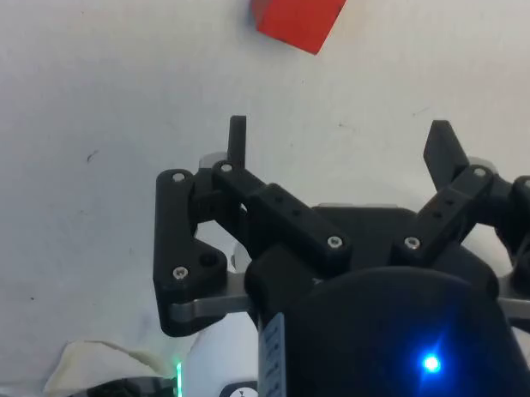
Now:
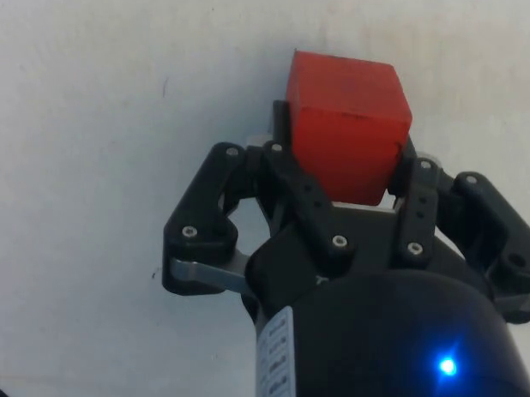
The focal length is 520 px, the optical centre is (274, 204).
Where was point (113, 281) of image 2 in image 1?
[47, 160]
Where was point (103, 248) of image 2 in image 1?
[45, 122]
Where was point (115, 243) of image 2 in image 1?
[58, 119]
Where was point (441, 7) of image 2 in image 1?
out of view
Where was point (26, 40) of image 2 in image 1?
out of view
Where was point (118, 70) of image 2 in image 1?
out of view
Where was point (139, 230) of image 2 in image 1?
[86, 108]
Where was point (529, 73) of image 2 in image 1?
[425, 15]
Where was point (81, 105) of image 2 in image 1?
out of view
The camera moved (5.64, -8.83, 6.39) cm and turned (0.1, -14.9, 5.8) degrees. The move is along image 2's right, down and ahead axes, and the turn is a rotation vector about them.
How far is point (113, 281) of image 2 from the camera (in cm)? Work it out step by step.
Same point in image 1: (47, 160)
Lens distortion: small
Without the rotation = (47, 160) rotated by (-0.1, 14.9, -5.8) degrees = (191, 179)
Parallax in y = 179 - 281 = -102 px
Pixels from centre = 179 - 204 = -25 px
Depth = (focal length · move down - pixels from centre · move ahead) / parallax = (520 · (-8.83) - (-25) · 6.39) / (-102) = (-4591.6 - (-159.75)) / (-102) = -4431.85 / (-102) = 43.4 cm
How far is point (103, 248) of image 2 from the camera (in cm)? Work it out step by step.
Same point in image 1: (45, 122)
Lens distortion: small
Without the rotation = (45, 122) rotated by (-0.1, 14.9, -5.8) degrees = (186, 144)
Parallax in y = 144 - 248 = -104 px
Pixels from centre = 144 - 204 = -60 px
Depth = (focal length · move down - pixels from centre · move ahead) / parallax = (520 · (-8.83) - (-60) · 6.39) / (-104) = (-4591.6 - (-383.4)) / (-104) = -4208.2 / (-104) = 40.5 cm
